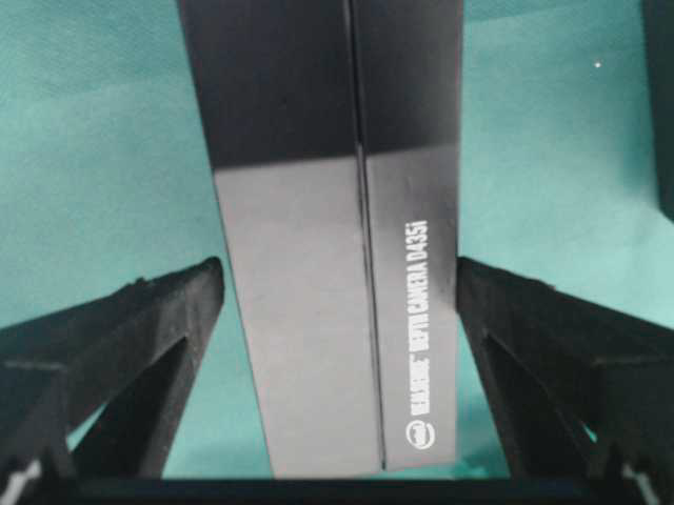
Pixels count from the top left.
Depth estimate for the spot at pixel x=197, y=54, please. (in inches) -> About 4.9in
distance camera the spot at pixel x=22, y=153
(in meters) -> About 0.212m
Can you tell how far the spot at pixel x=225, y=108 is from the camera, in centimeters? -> About 13.0cm
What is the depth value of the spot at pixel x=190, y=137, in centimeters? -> About 22.2cm
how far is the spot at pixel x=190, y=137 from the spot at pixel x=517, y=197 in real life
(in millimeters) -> About 128mm
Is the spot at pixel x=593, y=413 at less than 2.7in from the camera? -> No
